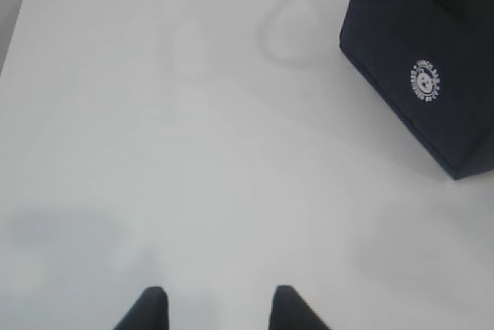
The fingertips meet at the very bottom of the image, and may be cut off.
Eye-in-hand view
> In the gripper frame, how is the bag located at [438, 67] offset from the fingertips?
179 millimeters right; 32 millimeters up; 290 millimeters forward
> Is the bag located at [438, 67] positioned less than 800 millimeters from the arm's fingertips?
Yes
